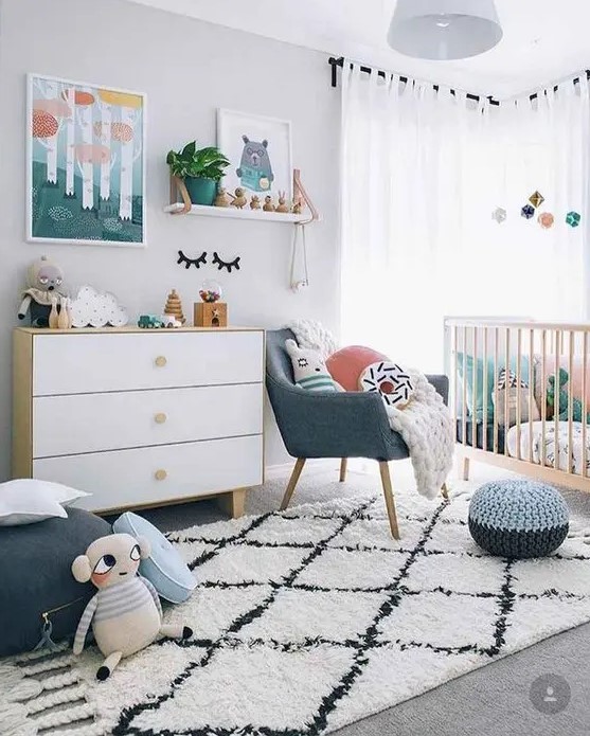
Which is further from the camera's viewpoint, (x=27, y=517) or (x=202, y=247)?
(x=202, y=247)

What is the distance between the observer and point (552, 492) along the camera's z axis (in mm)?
2342

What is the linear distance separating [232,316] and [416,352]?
3.75 feet

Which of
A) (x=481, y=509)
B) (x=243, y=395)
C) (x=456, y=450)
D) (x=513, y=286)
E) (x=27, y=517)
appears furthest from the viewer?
(x=513, y=286)

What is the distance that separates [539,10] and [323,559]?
2619mm

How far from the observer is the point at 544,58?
3740 millimetres

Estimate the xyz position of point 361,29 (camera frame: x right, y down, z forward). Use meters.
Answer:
(0.32, -1.64, 3.40)

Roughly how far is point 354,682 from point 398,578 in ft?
2.11

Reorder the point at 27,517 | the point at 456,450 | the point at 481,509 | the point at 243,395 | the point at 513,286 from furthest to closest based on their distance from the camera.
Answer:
the point at 513,286 → the point at 456,450 → the point at 243,395 → the point at 481,509 → the point at 27,517

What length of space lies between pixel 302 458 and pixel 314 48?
2070 mm

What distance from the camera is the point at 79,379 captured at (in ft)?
8.12

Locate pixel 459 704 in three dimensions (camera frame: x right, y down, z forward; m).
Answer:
(0.35, 0.72, 1.50)

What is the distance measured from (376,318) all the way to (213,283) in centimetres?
111

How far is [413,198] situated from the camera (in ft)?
12.8

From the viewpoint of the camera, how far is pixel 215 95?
325 centimetres

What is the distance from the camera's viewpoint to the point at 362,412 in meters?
2.60

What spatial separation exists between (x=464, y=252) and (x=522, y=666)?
2.88m

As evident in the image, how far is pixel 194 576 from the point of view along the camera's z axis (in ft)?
7.15

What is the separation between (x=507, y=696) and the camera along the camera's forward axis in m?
1.53

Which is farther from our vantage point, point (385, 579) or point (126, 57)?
point (126, 57)

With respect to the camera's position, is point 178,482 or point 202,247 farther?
point 202,247

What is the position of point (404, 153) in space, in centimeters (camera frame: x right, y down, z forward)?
(60, -117, 385)

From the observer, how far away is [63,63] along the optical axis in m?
2.86
